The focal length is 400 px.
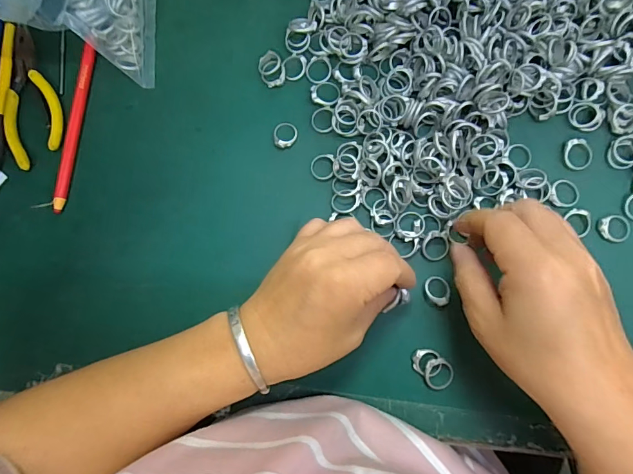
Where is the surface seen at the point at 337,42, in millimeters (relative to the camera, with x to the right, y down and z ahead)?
(16, -153, 314)

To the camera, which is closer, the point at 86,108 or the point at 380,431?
the point at 380,431

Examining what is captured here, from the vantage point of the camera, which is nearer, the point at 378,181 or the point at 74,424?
the point at 74,424

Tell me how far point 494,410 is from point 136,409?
0.24 meters

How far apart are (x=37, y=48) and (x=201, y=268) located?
23.4cm

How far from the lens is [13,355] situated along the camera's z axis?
0.30m

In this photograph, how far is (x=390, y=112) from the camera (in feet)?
1.03

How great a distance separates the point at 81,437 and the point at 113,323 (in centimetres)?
10.8

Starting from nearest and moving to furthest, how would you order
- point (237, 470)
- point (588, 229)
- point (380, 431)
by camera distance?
point (237, 470) → point (380, 431) → point (588, 229)

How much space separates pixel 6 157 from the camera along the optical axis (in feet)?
1.05

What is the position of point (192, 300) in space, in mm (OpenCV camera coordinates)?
(-98, 50, 312)

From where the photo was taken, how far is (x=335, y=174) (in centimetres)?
30.8

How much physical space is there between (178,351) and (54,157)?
0.21 m

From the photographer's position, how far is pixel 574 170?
1.003 feet

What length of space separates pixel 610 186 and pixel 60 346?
43.3 centimetres

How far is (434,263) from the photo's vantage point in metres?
0.30

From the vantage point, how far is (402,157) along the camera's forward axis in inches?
11.82

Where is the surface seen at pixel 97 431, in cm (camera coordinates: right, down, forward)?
(-12.1, 10.8, 21.6)

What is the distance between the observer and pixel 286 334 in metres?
0.22

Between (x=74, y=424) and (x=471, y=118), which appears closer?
(x=74, y=424)

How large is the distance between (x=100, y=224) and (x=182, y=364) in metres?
0.16

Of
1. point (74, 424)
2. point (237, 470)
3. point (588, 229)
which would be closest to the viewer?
point (237, 470)

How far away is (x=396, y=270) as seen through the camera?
23.7 centimetres
